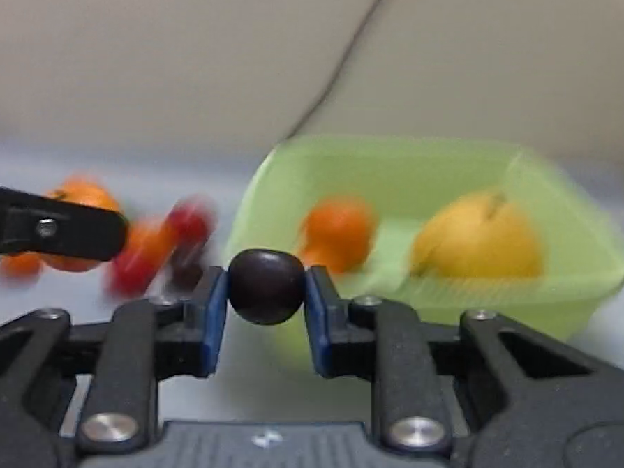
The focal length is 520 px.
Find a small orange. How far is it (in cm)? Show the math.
Pixel: (339, 231)
Edges: (312, 208), (371, 245)
Size in the image = √((371 − 312)² + (245 − 208)²) = 70 px
True size ≈ 3.9 cm
Distance = focal length × true size / size in the image = 520 × 3.9 / 70 = 29.0 cm
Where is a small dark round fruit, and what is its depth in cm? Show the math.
Pixel: (266, 277)
Edges: (266, 250), (266, 326)
Size in the image = 326 − 250 = 76 px
True size ≈ 2.1 cm
Distance = focal length × true size / size in the image = 520 × 2.1 / 76 = 14.4 cm
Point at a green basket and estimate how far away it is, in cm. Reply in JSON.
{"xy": [604, 266], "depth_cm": 19.3}
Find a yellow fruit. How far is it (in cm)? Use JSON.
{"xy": [479, 238], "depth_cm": 21.2}
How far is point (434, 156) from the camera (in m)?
0.326
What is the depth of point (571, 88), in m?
0.422
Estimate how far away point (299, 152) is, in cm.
33.2
